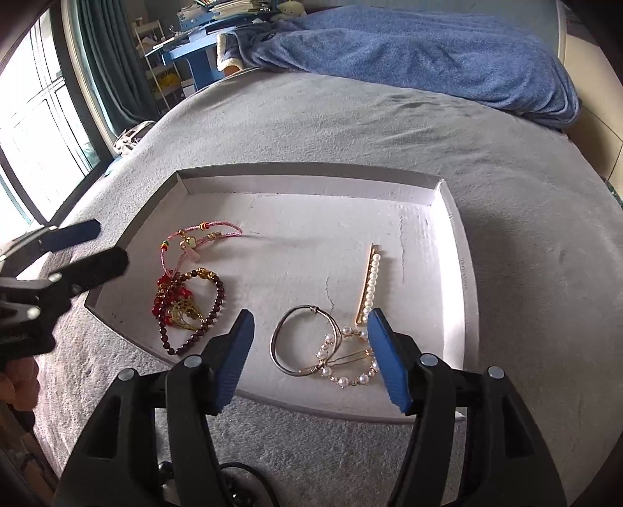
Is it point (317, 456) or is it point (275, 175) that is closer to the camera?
point (317, 456)

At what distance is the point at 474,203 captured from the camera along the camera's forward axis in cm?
21.3

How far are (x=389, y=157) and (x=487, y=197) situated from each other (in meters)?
0.134

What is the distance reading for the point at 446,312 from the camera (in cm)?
14.5

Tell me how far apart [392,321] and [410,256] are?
2.23 inches

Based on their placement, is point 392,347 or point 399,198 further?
point 399,198

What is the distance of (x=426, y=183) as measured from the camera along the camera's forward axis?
0.189 meters

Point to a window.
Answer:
[31, 137]

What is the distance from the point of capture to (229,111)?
0.462 metres

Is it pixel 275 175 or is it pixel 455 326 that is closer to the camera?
pixel 455 326

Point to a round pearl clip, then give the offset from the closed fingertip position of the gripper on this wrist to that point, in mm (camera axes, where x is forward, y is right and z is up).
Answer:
[351, 367], offset (4, 25, -31)

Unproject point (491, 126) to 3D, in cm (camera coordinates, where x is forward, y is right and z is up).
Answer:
(35.3, 40.6, 28.7)

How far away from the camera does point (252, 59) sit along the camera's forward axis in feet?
2.171

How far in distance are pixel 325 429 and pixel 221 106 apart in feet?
2.144

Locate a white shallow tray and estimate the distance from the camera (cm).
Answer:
(463,273), 13.3 cm

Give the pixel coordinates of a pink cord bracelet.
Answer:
(195, 238)

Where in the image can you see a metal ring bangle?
(288, 339)

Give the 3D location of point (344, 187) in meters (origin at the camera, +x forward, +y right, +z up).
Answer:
(0.217, 0.033, 0.064)

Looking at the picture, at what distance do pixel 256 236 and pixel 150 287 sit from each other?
0.372 ft

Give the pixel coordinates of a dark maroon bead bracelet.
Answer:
(212, 312)

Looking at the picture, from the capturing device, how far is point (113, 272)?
102 millimetres

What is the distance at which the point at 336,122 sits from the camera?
354 mm

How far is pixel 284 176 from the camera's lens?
8.78 inches
